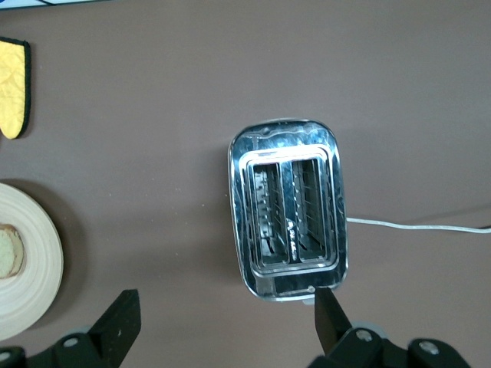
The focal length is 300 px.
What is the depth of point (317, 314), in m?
0.143
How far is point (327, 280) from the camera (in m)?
0.408
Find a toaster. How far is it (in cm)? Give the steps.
Position in the image: (287, 208)
Edge pixels: (279, 119), (299, 299)
Size in pixels = √((299 − 279)² + (299 − 119)²) = 181 px
True size ≈ 24.8 cm
Distance from the camera = focal length × true size ÷ size in pixels = 300 × 24.8 ÷ 181 = 41.1 cm
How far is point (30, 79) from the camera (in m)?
0.560
